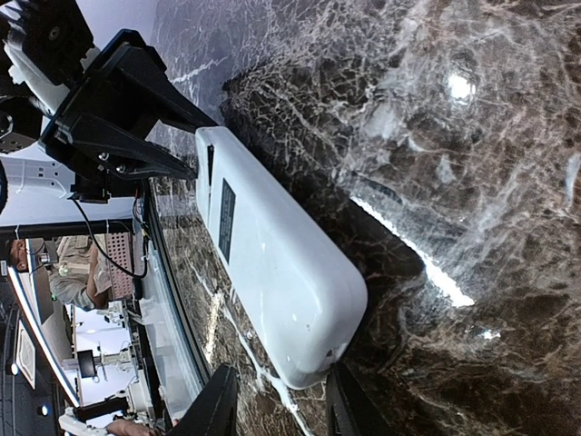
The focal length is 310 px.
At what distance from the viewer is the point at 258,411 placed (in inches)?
6.69

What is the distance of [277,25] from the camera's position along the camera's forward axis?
0.412 ft

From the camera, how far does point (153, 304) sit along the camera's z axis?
1.749 ft

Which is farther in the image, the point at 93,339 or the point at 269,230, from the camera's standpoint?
the point at 93,339

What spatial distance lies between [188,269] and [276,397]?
16.7cm

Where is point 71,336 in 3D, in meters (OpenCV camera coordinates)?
(-2.701, 1.511, 3.166)

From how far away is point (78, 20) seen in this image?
11.4 centimetres

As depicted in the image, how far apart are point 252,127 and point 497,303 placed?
131 mm

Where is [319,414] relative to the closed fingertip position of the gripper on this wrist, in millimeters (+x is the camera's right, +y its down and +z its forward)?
(16, 33, 22)

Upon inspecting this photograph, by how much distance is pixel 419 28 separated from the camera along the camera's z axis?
6.7 cm

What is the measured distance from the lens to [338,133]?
9.9 cm

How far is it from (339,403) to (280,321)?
0.107ft

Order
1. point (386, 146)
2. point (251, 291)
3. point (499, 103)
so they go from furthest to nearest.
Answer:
point (251, 291), point (386, 146), point (499, 103)

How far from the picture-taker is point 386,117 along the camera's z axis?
0.266 feet

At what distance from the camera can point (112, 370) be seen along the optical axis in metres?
2.73

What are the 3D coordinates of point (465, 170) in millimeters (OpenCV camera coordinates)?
(42, -11, 62)

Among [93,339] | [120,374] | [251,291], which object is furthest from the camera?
[93,339]

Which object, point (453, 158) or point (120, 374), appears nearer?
point (453, 158)

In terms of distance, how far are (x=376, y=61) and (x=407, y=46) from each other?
0.039 ft

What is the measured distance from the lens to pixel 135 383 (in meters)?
0.89

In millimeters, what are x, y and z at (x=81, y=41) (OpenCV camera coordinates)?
(-110, -97, 127)

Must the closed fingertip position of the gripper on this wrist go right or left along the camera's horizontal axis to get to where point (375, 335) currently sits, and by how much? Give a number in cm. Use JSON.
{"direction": "right", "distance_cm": 2.9}

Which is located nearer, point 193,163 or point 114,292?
point 193,163

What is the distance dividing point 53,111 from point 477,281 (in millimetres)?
246

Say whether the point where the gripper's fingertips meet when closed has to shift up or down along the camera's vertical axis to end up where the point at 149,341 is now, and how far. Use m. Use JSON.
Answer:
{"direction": "down", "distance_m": 0.273}

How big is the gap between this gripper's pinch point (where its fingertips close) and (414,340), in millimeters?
44

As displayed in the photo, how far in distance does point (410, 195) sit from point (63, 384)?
556.5cm
